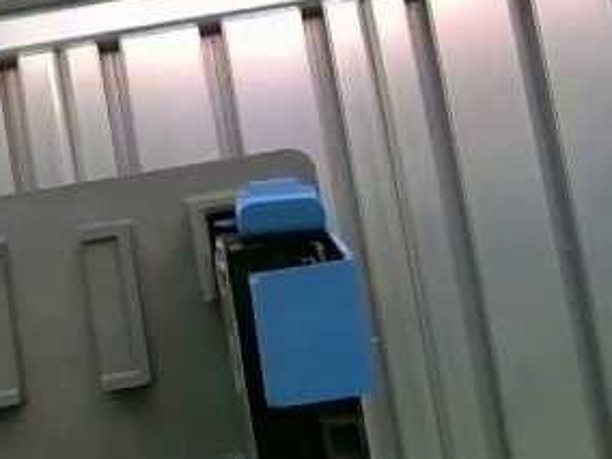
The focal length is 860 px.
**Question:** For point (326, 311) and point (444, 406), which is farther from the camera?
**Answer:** Point (444, 406).

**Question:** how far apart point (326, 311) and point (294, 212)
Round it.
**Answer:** 2 cm.

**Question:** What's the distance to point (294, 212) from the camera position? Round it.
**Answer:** 16 cm.

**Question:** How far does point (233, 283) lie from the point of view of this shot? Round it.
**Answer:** 17 cm.

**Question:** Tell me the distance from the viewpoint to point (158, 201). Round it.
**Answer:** 31 cm.

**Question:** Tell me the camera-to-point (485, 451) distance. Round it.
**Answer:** 33 cm.

